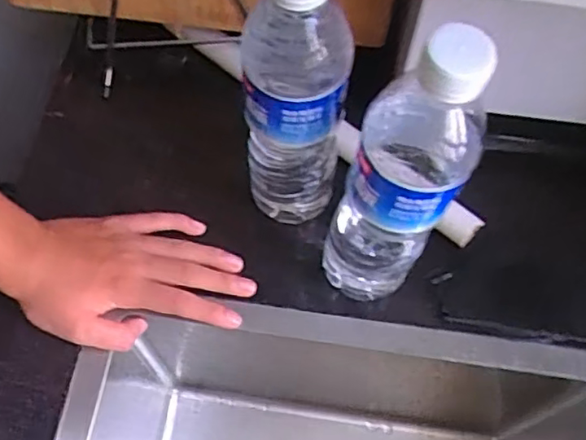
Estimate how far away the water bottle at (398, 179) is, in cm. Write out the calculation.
Edges: (458, 23), (370, 300)
True size ≈ 17.7 cm
Size in pixels = √((458 − 370)² + (300 − 23)²) = 291 px
Focal length ≈ 600 px
Depth = focal length × true size ÷ size in pixels = 600 × 17.7 ÷ 291 = 36.5 cm
